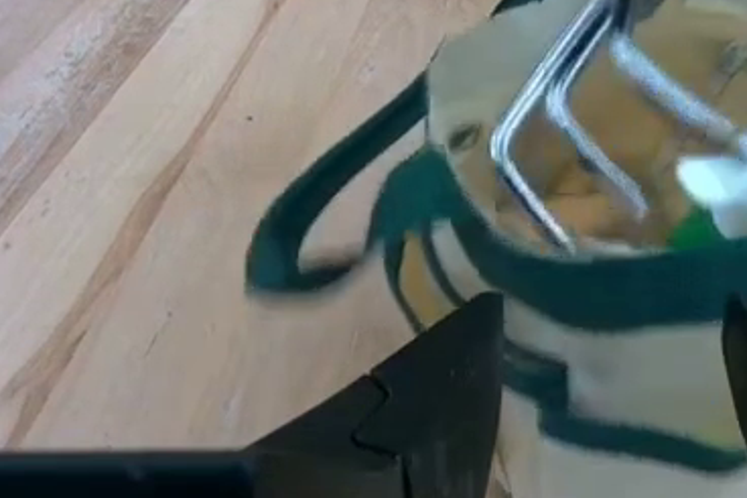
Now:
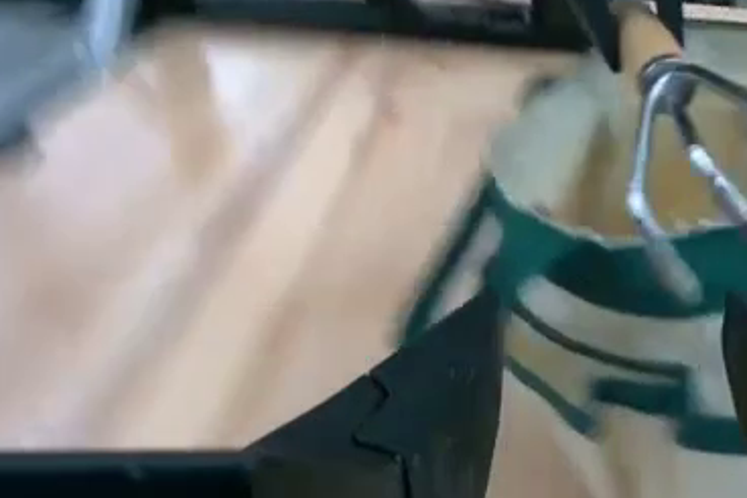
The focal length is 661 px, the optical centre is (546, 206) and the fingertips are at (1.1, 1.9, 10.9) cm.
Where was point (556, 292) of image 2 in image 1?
[455, 243]
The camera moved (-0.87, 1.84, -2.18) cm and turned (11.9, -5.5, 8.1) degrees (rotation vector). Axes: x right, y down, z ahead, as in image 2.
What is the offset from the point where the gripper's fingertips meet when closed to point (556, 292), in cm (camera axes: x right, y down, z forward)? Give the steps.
Same point in image 1: (455, 243)
Lens distortion: small
Corrected for the turn = (455, 243) rotated by (-11.9, 5.5, -8.1) degrees = (533, 392)
Parallax in y = 392 - 292 = 100 px
Pixels from centre = 392 - 206 = 186 px
Depth = (focal length * move down - pixels from centre * move ahead) / parallax = (661 * 1.84 - 186 * (-2.18)) / 100 = (1216.24 - (-405.48)) / 100 = 1621.72 / 100 = 16.2 cm
Right of the camera = (x - centre x) * depth / focal length = (556 - 546) * 16.2 / 661 = 0.2 cm
Down from the camera = (y - centre y) * depth / focal length = (292 - 206) * 16.2 / 661 = 2.1 cm
Offset = (right, down, depth) - fingertips = (0.2, 2.1, 16.2) - (1.1, 1.9, 10.9) = (-0.9, 0.2, 5.3) cm
Would closing now pinch that exact spot? no
